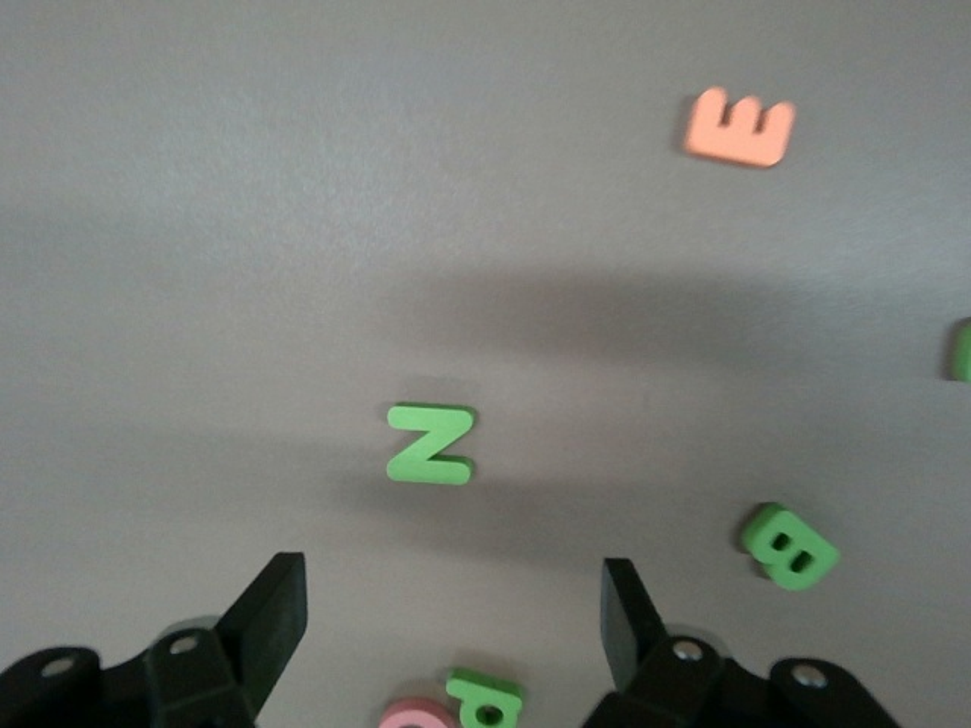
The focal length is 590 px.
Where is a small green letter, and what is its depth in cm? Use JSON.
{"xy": [419, 463], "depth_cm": 22.3}
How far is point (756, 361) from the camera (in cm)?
21.8
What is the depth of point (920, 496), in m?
0.227
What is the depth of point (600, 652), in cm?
24.3
